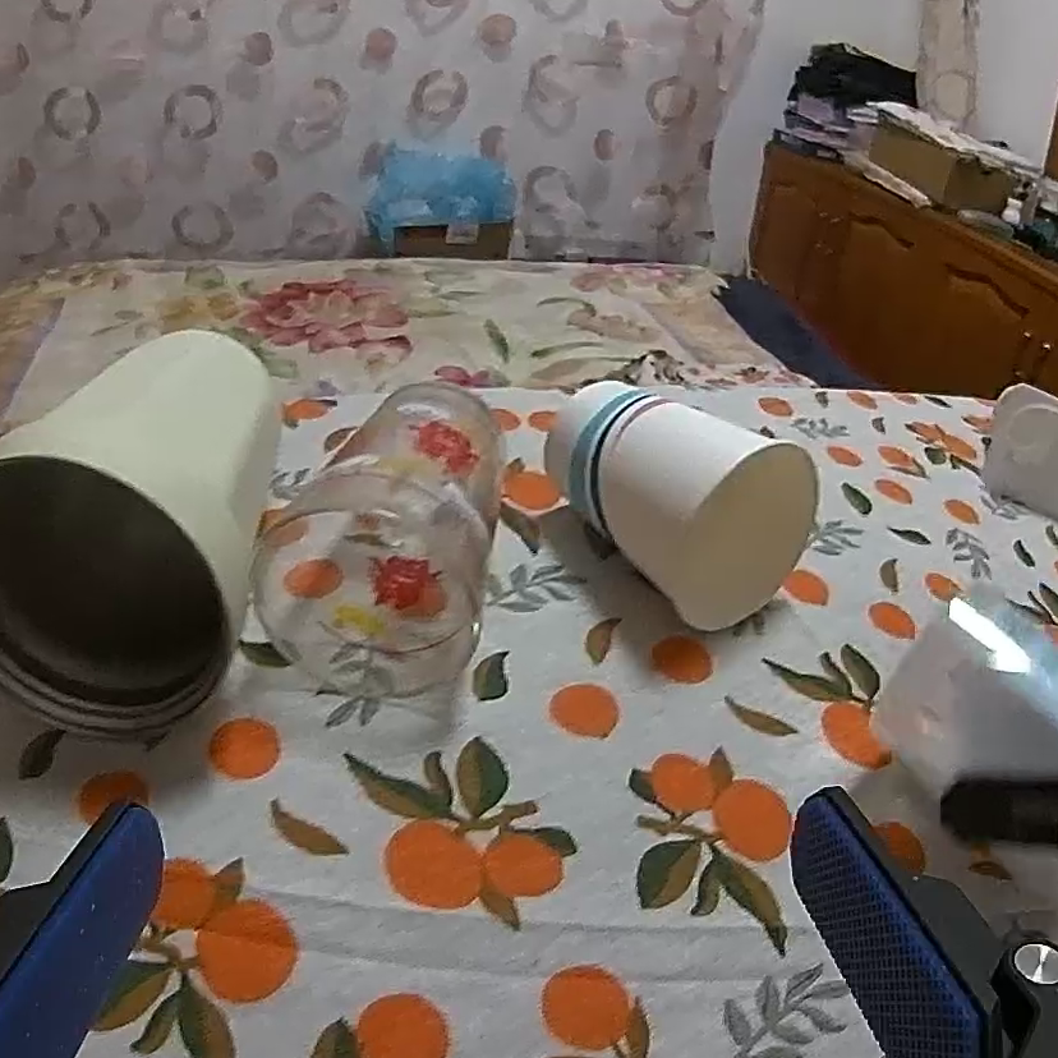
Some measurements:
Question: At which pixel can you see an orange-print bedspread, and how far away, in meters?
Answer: [481, 1052], 0.15 meters

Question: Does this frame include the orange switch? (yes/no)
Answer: No

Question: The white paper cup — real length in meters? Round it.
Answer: I'd guess 0.10 meters.

